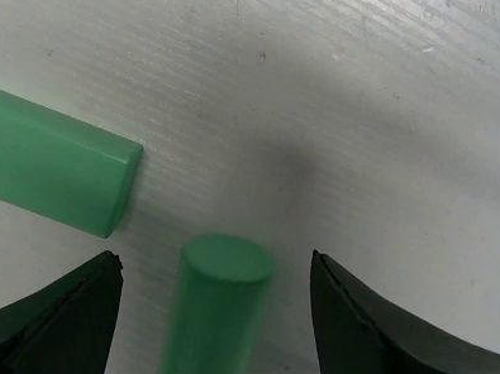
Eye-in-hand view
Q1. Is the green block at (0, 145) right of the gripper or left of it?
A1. left

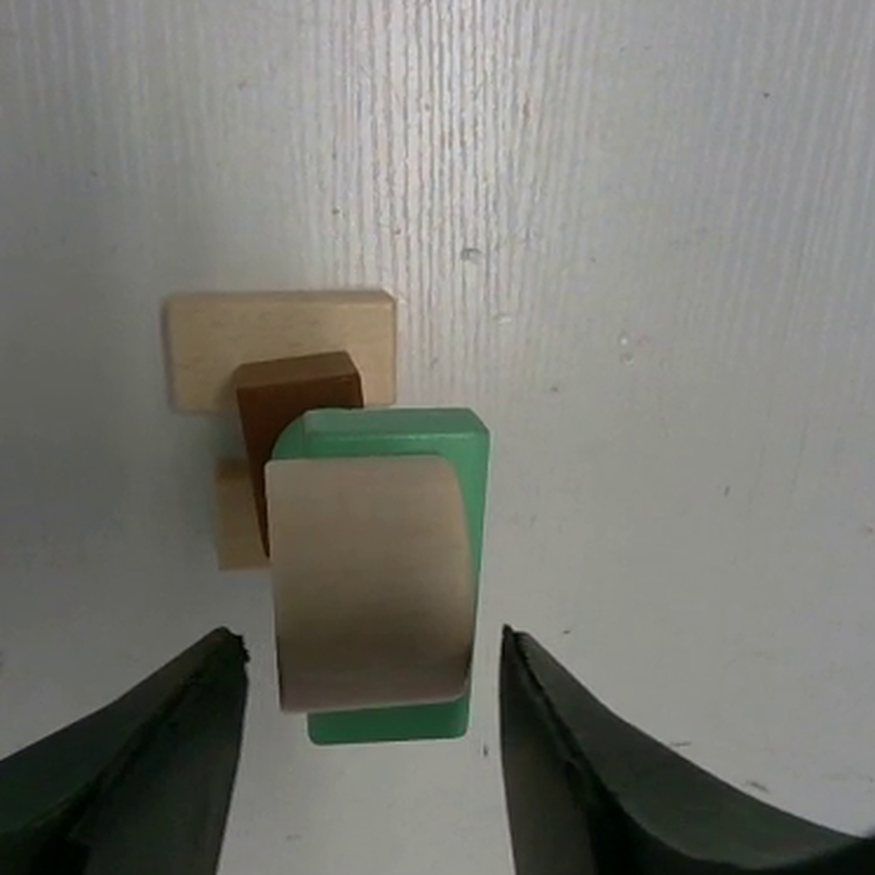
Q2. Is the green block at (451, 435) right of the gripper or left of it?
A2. right

